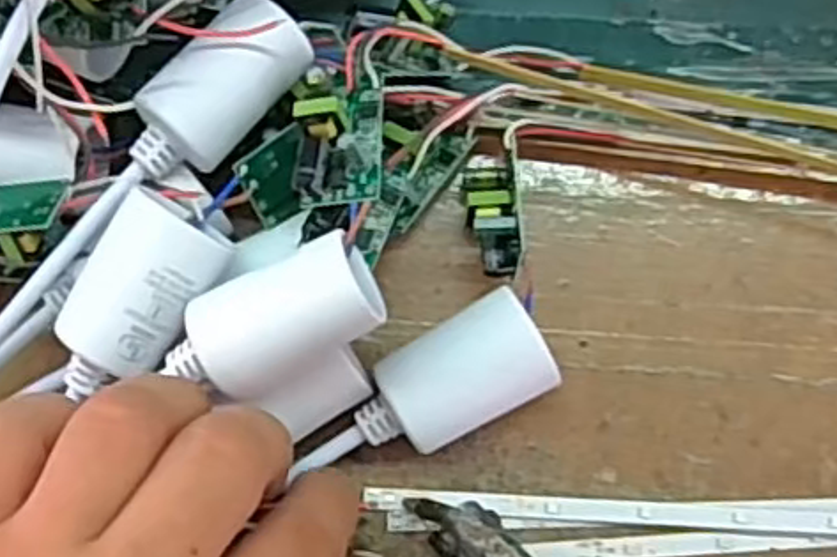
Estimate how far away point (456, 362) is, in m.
0.269
